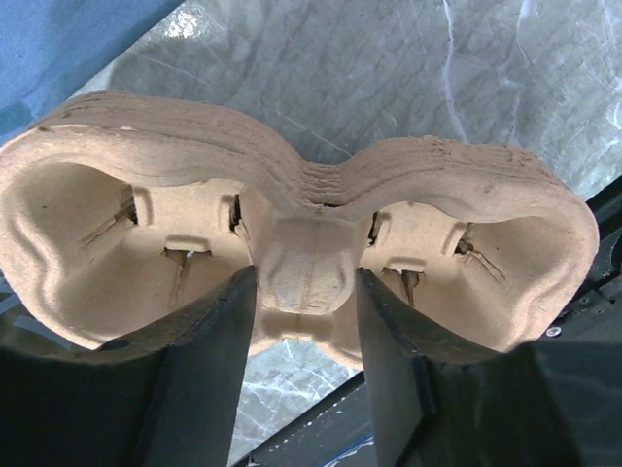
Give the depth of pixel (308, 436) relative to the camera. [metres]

The camera is 0.357 metres from pixel (308, 436).

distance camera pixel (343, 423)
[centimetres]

Pixel (343, 423) sits about 34.5 centimetres away.

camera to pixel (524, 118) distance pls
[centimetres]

Looks like 18.1 centimetres.

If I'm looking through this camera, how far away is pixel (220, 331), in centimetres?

Looks like 10.0 centimetres.

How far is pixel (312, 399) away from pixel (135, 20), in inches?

roughly 11.5 inches

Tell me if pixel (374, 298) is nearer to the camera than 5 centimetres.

no

